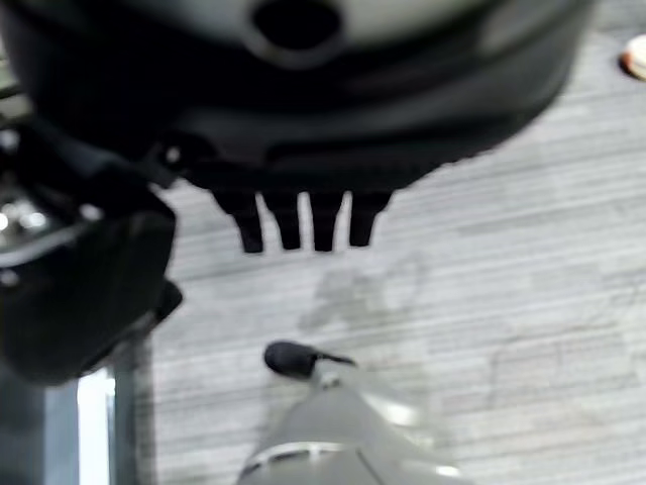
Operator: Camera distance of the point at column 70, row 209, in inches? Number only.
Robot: 3.1
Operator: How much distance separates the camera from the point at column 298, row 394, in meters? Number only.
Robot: 0.562
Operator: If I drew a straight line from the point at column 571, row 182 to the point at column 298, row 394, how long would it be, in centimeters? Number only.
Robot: 66.9
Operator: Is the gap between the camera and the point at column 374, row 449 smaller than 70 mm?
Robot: No.
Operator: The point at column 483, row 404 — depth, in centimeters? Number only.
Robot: 54.8
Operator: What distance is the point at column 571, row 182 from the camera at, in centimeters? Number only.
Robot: 59.2
